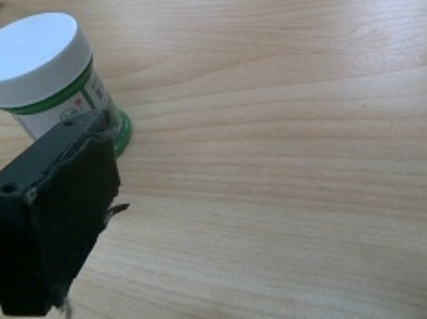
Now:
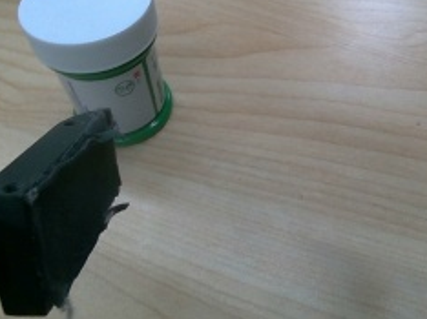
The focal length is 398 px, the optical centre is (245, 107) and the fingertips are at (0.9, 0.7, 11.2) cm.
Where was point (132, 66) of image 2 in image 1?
[71, 93]
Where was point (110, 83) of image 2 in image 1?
[55, 113]
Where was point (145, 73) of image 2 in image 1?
[86, 100]
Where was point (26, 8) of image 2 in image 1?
out of view
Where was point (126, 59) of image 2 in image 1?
[63, 85]
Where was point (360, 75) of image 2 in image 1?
[309, 76]
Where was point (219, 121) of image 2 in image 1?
[174, 138]
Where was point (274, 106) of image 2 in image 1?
[225, 116]
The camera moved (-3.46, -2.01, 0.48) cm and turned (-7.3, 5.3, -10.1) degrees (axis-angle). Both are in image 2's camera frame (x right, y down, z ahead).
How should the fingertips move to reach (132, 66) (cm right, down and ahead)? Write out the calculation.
Match in image 1: (71, 93)
Lens distortion: small
Corrected for the turn = (71, 93) rotated by (7.3, -5.3, 10.1) degrees = (32, 4)
Shift in x = 32 - 132 = -100 px
Pixels from centre = 32 - 245 = -213 px
Depth = (focal length * move right - pixels from centre * move ahead) / shift = (398 * (-3.46) - (-213) * 0.48) / (-100) = (-1377.08 - (-102.24)) / (-100) = -1274.84 / (-100) = 12.7 cm
Right of the camera = (x - centre x) * depth / focal length = (132 - 245) * 12.7 / 398 = -3.6 cm
Down from the camera = (y - centre y) * depth / focal length = (66 - 107) * 12.7 / 398 = -1.3 cm
Offset = (right, down, depth) - fingertips = (-3.6, -1.3, 12.7) - (0.9, 0.7, 11.2) = (-4.5, -2.0, 1.5) cm
Between the fingers? no
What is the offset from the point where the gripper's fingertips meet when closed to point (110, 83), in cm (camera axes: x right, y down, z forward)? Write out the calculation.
Match in image 1: (55, 113)
Lens distortion: small
Corrected for the turn = (55, 113) rotated by (7.3, -5.3, 10.1) degrees = (12, 22)
Shift in x = 12 - 110 = -98 px
Pixels from centre = 12 - 245 = -233 px
Depth = (focal length * move right - pixels from centre * move ahead) / shift = (398 * (-3.46) - (-233) * 0.48) / (-98) = (-1377.08 - (-111.84)) / (-98) = -1265.24 / (-98) = 12.9 cm
Right of the camera = (x - centre x) * depth / focal length = (110 - 245) * 12.9 / 398 = -4.4 cm
Down from the camera = (y - centre y) * depth / focal length = (83 - 107) * 12.9 / 398 = -0.8 cm
Offset = (right, down, depth) - fingertips = (-4.4, -0.8, 12.9) - (0.9, 0.7, 11.2) = (-5.3, -1.5, 1.7) cm
Between the fingers? no
